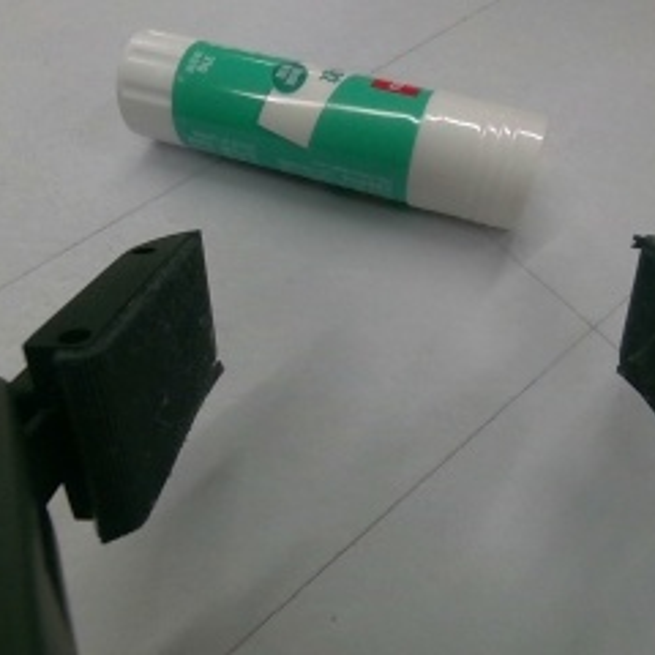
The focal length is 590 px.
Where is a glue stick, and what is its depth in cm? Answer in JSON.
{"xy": [429, 148], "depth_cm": 12.5}
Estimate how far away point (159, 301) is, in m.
0.08
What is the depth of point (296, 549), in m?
0.11
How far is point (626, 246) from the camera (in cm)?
13.8
